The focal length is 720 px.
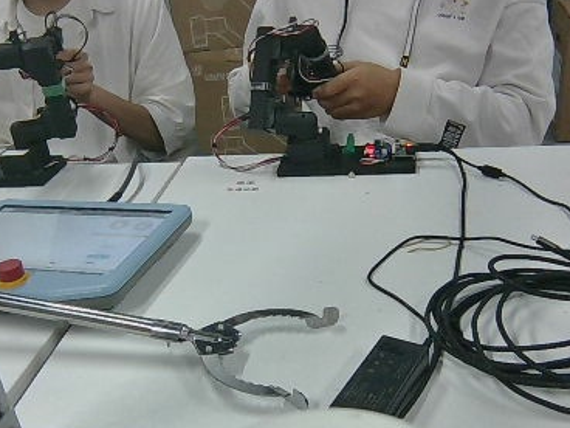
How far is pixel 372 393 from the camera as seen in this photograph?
0.57 meters

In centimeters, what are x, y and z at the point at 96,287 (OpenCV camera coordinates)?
(-19.7, 7.7, 74.7)

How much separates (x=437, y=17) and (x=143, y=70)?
0.58 m

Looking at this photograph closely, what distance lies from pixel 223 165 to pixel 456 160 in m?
0.34

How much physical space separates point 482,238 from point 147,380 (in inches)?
16.46

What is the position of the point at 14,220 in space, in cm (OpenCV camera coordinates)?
(-34.8, 0.9, 92.6)

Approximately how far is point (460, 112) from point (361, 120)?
16.2cm

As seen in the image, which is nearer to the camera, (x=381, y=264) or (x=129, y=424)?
(x=129, y=424)

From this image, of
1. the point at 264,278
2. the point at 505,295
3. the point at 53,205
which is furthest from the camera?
the point at 53,205

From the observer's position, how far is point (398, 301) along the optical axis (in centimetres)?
73.6

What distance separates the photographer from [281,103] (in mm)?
1058

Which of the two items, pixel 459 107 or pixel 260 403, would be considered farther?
pixel 459 107

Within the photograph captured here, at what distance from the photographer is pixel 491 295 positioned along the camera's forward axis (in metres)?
0.70

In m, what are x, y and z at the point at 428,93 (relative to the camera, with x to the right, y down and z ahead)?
(0.231, -0.193, 1.185)

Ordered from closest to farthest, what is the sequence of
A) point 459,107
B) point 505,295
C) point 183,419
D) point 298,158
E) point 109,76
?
point 183,419, point 505,295, point 298,158, point 459,107, point 109,76

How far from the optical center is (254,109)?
1050mm

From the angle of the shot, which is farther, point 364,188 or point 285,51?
point 285,51

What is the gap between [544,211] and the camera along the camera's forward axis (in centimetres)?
87.8

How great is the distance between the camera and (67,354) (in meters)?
0.70

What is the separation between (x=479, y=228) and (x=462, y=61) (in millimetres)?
479

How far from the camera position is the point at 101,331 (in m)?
0.74

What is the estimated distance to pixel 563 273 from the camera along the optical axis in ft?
2.38

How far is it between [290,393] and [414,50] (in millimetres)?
804
